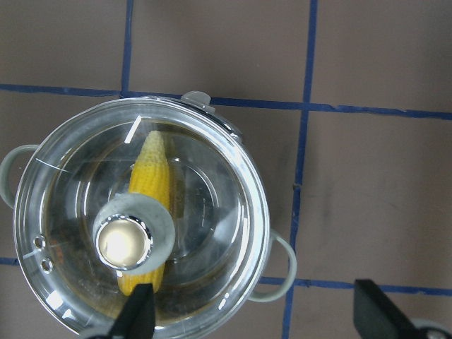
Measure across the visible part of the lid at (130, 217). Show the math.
Actual span ≈ 23.9 cm
Edges: (15, 217), (268, 217)
Span in pixels = 268 − 15 = 253 px
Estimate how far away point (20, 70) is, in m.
0.438
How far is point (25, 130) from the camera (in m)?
0.443
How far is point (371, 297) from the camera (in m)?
0.127
